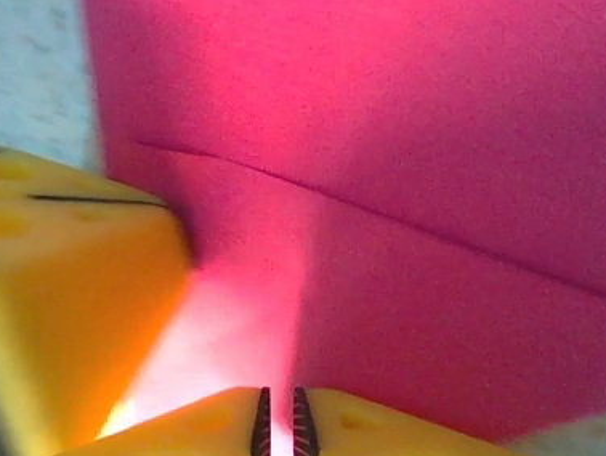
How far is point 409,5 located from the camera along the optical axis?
0.069 meters

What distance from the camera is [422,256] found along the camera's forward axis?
0.079 m

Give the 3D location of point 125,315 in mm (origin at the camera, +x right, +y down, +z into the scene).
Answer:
(-24, 12, 86)

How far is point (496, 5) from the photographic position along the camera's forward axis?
0.064 m

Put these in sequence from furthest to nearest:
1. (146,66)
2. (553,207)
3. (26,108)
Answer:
(26,108), (146,66), (553,207)

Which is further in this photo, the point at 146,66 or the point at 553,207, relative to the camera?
the point at 146,66

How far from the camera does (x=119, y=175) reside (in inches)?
4.28

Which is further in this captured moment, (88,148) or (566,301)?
(88,148)

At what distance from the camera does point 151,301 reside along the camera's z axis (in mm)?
92

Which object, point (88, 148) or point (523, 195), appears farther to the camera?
point (88, 148)

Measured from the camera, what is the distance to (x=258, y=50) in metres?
0.083

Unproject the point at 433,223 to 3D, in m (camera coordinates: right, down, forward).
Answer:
(0.016, -0.001, 0.076)

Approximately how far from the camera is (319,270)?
0.293ft

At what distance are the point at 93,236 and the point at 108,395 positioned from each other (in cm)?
2.1

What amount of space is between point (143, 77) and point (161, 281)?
32mm

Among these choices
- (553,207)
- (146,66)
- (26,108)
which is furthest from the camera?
(26,108)

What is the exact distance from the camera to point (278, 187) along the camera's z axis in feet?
0.291

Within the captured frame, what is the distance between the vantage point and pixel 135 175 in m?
0.106

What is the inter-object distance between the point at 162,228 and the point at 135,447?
0.034 m

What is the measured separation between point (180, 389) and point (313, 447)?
0.049 metres

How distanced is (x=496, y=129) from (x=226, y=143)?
0.040 m

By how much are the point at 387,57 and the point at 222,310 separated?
51 mm

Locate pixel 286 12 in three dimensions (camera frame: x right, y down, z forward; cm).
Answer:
(-0.2, -2.8, 7.9)
